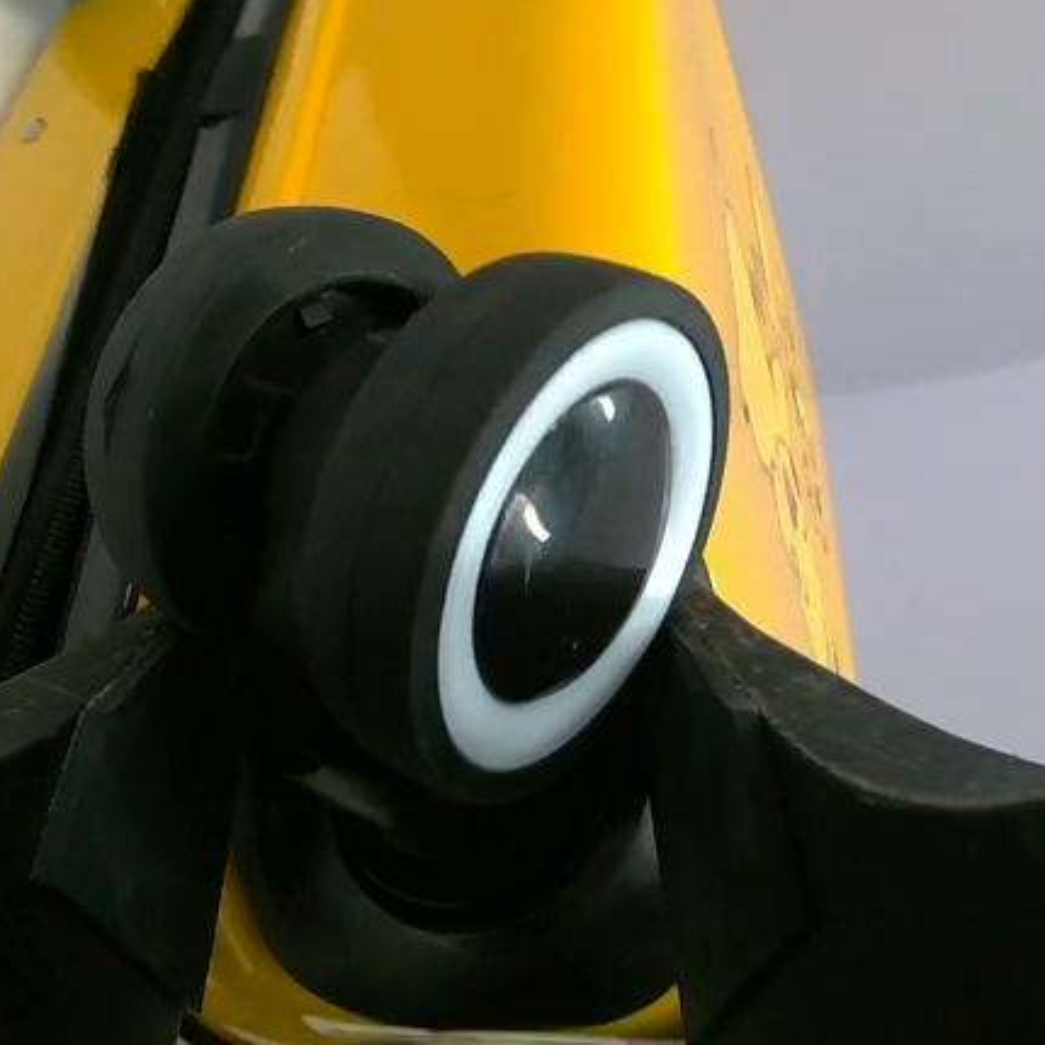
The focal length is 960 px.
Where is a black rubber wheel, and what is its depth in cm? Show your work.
Pixel: (453, 414)
Opposite edges: (364, 743), (648, 276)
Size in the image = sqrt((648 - 364)^2 + (743 - 276)^2) = 547 px
Physical size ≈ 5.6 cm
Depth = focal length * physical size / size in the image = 960 * 5.6 / 547 = 9.8 cm
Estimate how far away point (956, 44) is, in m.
0.629
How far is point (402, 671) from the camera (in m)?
0.089
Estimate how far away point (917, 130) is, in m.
0.688
